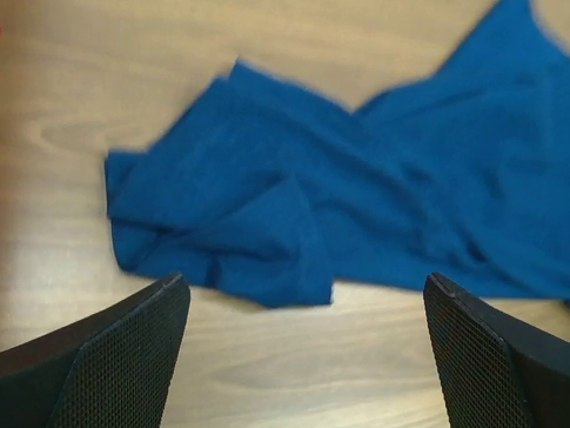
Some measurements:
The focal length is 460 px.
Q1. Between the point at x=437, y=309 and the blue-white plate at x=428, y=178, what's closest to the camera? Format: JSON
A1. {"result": null}

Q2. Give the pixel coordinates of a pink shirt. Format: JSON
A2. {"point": null}

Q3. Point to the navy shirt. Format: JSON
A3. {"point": [414, 185]}

